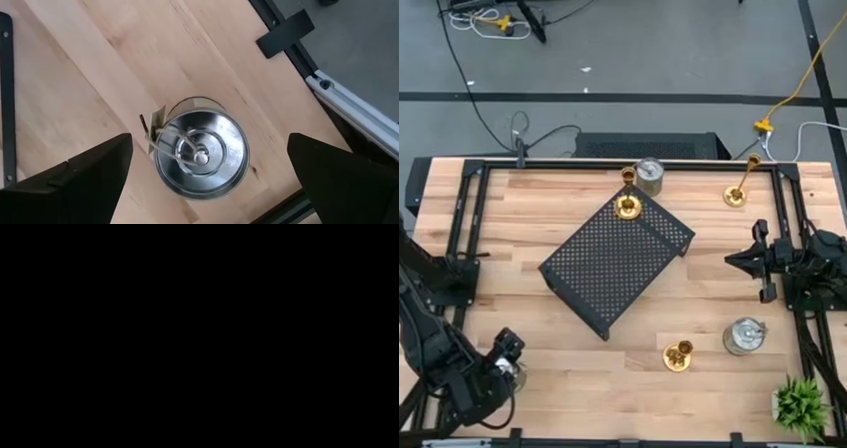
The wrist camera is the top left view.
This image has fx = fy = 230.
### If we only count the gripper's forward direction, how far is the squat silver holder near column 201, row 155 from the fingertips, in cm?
4.7

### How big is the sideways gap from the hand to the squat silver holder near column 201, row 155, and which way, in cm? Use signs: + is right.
-0.4

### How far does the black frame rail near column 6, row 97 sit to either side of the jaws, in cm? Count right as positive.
-22.9

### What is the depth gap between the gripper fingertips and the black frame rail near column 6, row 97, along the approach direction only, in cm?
15.2

